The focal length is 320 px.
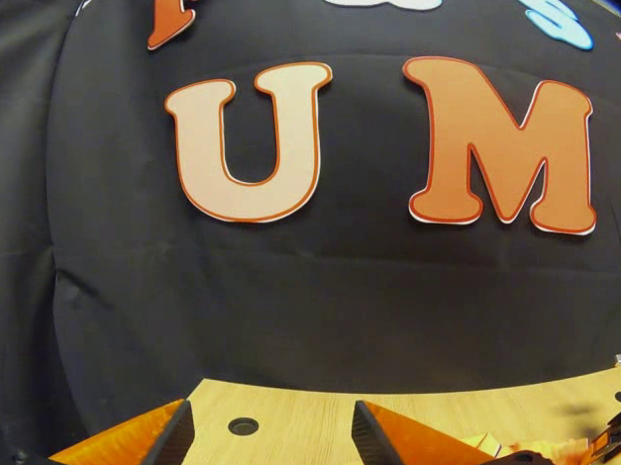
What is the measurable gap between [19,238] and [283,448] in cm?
67.3

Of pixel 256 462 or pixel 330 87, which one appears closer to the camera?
pixel 256 462

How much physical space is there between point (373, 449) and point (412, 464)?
26 mm

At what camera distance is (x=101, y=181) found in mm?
533

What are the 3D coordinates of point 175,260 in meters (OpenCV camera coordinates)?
(-0.269, 0.060, 0.590)

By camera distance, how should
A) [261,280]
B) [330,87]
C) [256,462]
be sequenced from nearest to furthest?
1. [256,462]
2. [330,87]
3. [261,280]

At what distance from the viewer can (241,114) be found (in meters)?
0.514

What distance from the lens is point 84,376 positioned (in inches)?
19.94

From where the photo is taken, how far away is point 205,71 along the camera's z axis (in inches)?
20.18

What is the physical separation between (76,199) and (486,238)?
773mm

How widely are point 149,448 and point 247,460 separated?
415 millimetres

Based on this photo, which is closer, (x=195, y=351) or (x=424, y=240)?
(x=424, y=240)

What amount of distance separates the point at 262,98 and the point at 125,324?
574 millimetres

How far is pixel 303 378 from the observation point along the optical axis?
0.590 m

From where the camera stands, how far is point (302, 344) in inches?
22.54

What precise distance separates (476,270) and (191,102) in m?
0.618

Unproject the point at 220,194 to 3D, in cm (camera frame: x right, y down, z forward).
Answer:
(-15.9, -8.0, 54.6)

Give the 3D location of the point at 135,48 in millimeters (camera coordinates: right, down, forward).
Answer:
(-379, -510, 536)

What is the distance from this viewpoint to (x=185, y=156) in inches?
21.62

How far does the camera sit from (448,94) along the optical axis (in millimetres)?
424

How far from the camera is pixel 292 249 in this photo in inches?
21.17

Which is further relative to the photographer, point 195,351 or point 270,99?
point 195,351

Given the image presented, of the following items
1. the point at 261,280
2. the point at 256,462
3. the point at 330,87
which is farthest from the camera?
the point at 261,280
